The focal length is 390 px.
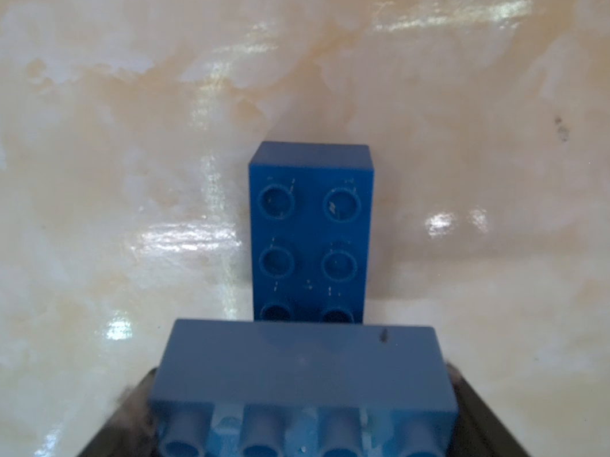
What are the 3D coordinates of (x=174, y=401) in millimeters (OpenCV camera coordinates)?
(-25, 30, 77)

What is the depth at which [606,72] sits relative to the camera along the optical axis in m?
0.100

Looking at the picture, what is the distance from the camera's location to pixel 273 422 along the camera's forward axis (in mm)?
78

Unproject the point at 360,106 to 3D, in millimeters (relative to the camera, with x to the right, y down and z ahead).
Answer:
(16, -33, 108)

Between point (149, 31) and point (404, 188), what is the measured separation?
86 mm

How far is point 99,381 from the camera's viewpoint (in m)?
0.160

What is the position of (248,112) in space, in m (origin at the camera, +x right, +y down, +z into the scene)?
(-0.017, -0.033, 0.111)

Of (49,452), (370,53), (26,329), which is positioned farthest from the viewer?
(49,452)

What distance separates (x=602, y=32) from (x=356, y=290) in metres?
0.090

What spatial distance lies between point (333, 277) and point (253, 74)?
57 millimetres

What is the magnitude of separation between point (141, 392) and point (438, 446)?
5.7 centimetres

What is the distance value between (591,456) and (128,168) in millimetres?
192

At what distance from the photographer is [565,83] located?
0.334ft

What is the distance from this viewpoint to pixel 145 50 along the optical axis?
0.105 meters

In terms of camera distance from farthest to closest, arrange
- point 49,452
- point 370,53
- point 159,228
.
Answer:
1. point 49,452
2. point 159,228
3. point 370,53

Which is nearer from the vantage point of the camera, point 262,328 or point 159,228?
point 262,328

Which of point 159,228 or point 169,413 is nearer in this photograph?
point 169,413

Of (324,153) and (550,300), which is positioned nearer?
(324,153)

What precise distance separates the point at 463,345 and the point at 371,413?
0.075 metres

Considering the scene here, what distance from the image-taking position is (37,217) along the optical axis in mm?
131

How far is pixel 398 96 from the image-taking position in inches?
4.17

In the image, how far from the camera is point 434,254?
0.126 m

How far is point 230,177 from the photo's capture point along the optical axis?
120mm
